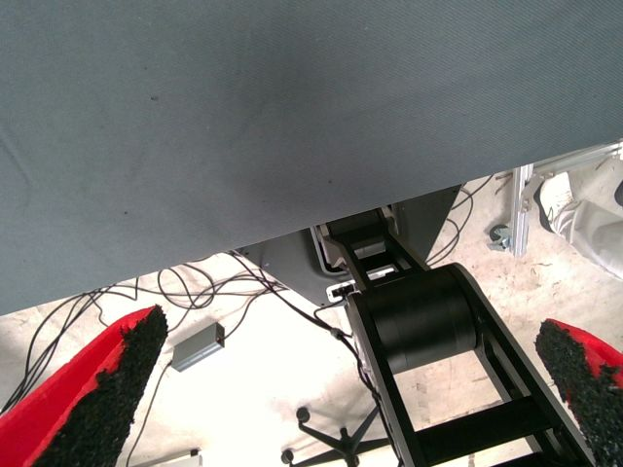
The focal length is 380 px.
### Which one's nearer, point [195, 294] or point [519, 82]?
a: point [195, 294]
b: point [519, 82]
b

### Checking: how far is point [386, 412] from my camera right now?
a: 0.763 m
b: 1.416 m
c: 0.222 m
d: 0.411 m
d

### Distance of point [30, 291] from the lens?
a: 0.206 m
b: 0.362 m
a

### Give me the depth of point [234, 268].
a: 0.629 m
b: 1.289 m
b

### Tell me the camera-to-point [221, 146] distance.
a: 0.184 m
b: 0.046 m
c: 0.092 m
a

